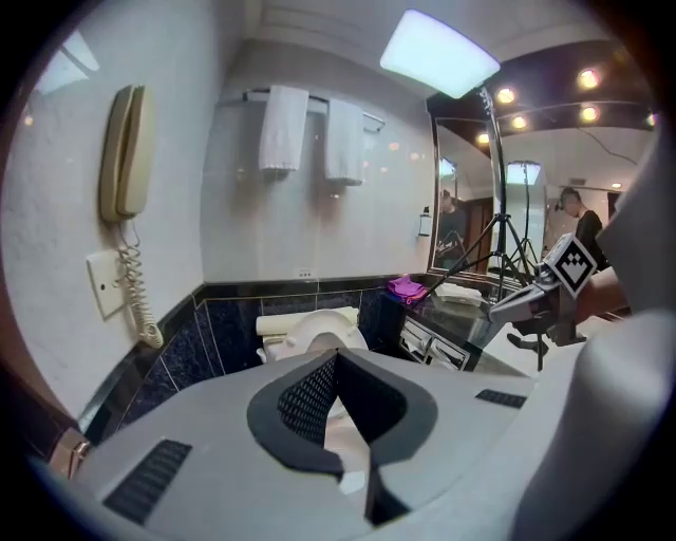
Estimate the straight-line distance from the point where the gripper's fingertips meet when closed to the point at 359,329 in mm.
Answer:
774

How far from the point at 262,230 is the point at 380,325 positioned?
2.455 feet

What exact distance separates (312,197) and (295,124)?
0.893 ft

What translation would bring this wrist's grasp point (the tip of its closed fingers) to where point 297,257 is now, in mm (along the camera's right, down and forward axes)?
(-154, -97, 512)

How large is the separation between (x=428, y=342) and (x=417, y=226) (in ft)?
1.983

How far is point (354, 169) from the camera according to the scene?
1.707 feet

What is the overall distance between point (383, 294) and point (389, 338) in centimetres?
23.6

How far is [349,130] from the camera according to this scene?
1.621ft

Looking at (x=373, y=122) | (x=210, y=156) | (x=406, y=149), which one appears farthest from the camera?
(x=406, y=149)

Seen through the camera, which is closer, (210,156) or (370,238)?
(210,156)

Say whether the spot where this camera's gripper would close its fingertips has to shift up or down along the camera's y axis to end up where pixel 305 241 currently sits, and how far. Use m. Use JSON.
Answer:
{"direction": "up", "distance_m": 0.160}

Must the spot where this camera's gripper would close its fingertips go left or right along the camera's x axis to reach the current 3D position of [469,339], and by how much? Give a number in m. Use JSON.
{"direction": "right", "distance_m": 0.432}

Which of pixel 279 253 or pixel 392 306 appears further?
pixel 392 306

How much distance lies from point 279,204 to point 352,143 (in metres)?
0.359

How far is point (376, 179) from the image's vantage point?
0.673 metres

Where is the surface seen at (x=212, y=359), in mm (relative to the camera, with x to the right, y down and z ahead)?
(-490, 372, 502)

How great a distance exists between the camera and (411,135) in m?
0.692

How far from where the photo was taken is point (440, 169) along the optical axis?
0.793m

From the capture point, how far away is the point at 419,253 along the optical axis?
2.838 ft

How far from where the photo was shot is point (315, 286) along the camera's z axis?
0.675 meters

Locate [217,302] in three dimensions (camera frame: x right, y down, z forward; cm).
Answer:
(-45.9, 13.6, 53.9)

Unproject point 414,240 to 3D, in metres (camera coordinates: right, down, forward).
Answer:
(0.449, -0.156, 0.831)

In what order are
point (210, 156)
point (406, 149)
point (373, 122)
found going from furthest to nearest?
point (406, 149) > point (373, 122) > point (210, 156)

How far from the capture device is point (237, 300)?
1.865 ft

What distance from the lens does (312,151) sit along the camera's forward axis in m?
0.546

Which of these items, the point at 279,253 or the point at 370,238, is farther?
the point at 370,238

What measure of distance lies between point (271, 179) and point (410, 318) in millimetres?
791
